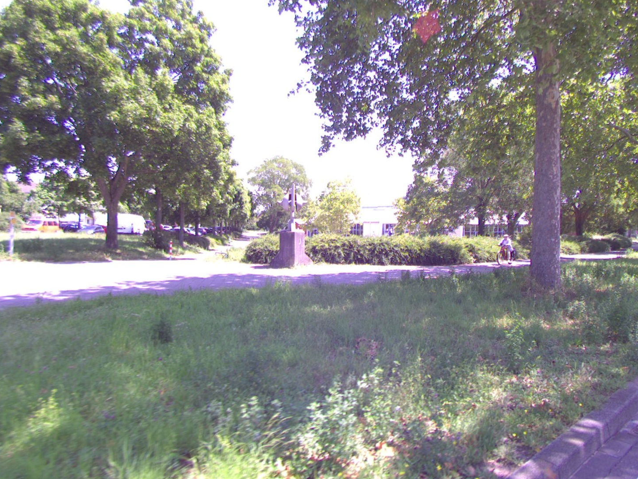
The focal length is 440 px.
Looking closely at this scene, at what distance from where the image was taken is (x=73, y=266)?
15.8m

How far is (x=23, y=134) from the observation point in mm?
16385

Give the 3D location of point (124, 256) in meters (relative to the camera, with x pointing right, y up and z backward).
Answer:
(-9.30, -0.77, -20.95)

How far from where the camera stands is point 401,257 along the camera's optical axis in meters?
20.1

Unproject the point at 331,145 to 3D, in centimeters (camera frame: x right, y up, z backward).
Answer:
(36, 251, -1207)

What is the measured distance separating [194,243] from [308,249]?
29.4 meters

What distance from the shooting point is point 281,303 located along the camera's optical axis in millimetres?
8667

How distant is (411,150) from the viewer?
49.2 ft

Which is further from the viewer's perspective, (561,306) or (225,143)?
(225,143)

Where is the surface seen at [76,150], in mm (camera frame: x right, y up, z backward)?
(-12142, 4276, -21945)

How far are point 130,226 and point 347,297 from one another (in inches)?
1715

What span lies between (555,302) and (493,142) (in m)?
7.17

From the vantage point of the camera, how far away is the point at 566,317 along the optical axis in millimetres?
7256

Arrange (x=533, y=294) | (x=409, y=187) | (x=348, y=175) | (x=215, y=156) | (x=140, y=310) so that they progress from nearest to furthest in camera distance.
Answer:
(x=140, y=310)
(x=533, y=294)
(x=215, y=156)
(x=409, y=187)
(x=348, y=175)

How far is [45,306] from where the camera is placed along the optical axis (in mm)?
8170

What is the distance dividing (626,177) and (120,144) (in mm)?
31203

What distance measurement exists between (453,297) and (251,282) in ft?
20.7

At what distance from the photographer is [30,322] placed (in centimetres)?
715

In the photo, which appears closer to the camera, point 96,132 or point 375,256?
point 96,132

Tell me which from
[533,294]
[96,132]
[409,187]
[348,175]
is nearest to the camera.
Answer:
[533,294]

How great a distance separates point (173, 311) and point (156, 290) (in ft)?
13.0

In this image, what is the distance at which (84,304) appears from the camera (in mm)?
8413

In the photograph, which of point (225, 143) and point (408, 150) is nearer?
point (408, 150)
